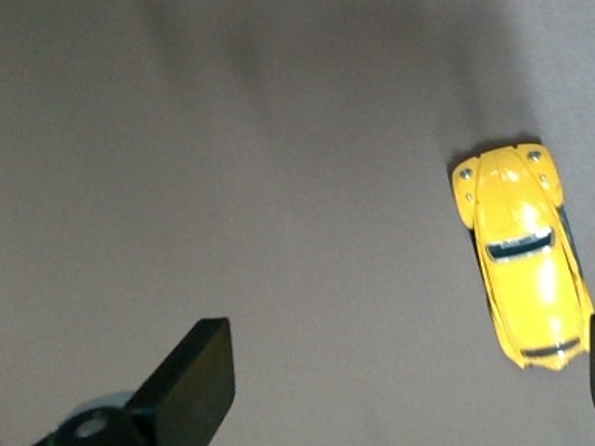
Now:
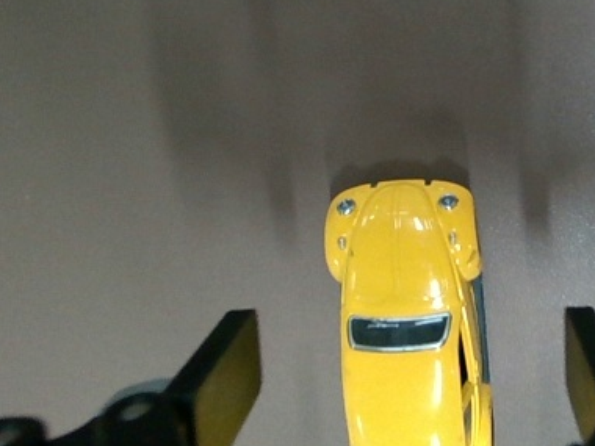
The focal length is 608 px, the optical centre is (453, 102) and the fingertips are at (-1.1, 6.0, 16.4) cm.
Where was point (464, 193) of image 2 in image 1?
[542, 148]
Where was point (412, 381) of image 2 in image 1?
[537, 275]
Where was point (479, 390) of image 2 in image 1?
[580, 279]
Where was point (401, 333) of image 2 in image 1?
[522, 247]
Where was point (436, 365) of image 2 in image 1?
[551, 262]
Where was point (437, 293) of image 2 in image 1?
[540, 217]
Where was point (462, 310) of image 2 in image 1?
[559, 225]
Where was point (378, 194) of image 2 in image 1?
[484, 161]
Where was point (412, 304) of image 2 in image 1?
[526, 227]
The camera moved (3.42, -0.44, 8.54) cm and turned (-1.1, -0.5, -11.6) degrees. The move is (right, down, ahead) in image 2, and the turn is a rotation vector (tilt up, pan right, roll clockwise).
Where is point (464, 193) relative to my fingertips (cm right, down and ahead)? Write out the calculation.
In image 1: (542, 148)
Lens distortion: small
With the camera's turn undone = (542, 148) rotated by (1.1, 0.5, 11.6) degrees = (537, 154)
Disparity in x = 537 - 464 = 73 px
Pixels from centre = 537 - 453 = 84 px
Depth = (focal length * move right - pixels from centre * move ahead) / disparity = (608 * 3.42 - 84 * 8.54) / 73 = (2079.36 - 717.36) / 73 = 1362 / 73 = 18.7 cm
Right of the camera = (x - centre x) * depth / focal length = (464 - 453) * 18.7 / 608 = 0.3 cm
Down from the camera = (y - centre y) * depth / focal length = (193 - 102) * 18.7 / 608 = 2.8 cm
Offset = (right, down, depth) - fingertips = (0.3, 2.8, 18.7) - (-1.1, 6.0, 16.4) = (1.4, -3.2, 2.3) cm
Between the fingers? no
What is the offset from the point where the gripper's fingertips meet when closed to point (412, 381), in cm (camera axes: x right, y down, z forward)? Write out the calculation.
In image 1: (537, 275)
Lens distortion: small
With the camera's turn undone = (537, 275) rotated by (1.1, 0.5, 11.6) degrees = (507, 276)
Disparity in y = 276 - 381 = -105 px
Pixels from centre = 276 - 102 = 174 px
Depth = (focal length * move down - pixels from centre * move ahead) / disparity = (608 * (-0.44) - 174 * 8.54) / (-105) = (-267.52 - 1485.96) / (-105) = -1753.48 / (-105) = 16.7 cm
Right of the camera = (x - centre x) * depth / focal length = (412 - 453) * 16.7 / 608 = -1.1 cm
Down from the camera = (y - centre y) * depth / focal length = (381 - 102) * 16.7 / 608 = 7.7 cm
Offset = (right, down, depth) - fingertips = (-1.1, 7.7, 16.7) - (-1.1, 6.0, 16.4) = (0.0, 1.7, 0.3) cm
Between the fingers? no
